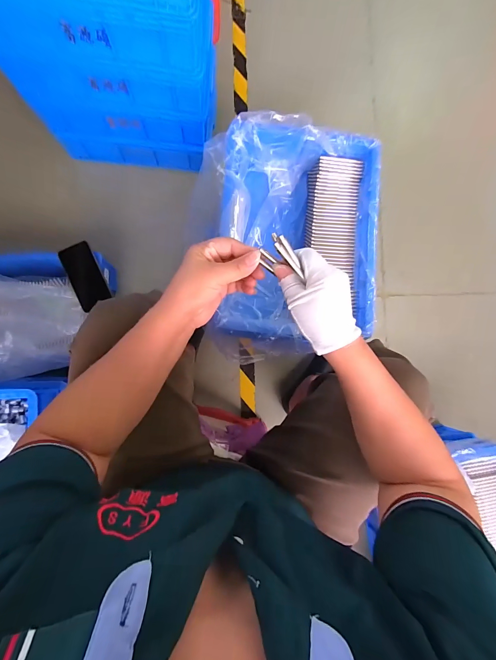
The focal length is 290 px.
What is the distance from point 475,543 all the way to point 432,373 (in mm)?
1014

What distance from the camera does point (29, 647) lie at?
0.136m

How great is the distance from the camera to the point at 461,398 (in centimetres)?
109.5

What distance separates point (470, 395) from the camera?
1084 mm

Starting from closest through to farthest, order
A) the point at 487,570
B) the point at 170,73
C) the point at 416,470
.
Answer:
the point at 487,570 → the point at 416,470 → the point at 170,73

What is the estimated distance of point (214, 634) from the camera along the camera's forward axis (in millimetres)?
177

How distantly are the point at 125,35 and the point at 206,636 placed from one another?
792 mm

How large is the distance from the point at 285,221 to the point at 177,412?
18.71 inches

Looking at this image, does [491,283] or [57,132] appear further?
[491,283]

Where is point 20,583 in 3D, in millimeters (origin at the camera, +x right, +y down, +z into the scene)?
(-127, 141, 164)

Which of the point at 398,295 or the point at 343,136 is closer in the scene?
the point at 343,136

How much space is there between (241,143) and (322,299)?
0.423 meters

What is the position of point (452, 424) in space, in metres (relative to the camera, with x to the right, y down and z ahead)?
(0.766, 0.355, 1.106)

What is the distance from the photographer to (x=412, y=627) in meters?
0.195

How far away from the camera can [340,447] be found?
1.304 ft

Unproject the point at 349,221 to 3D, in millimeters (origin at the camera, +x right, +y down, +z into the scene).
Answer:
(213, -230, 622)

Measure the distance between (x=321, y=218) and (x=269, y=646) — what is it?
0.640 meters

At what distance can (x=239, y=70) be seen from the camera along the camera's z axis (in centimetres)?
90.5

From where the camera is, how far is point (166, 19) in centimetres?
47.7

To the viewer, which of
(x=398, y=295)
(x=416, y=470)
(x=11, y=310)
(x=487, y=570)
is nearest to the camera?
(x=487, y=570)

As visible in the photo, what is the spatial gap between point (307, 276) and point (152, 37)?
21.16 inches

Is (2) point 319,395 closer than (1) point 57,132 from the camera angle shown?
Yes

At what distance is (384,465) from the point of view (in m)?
0.353
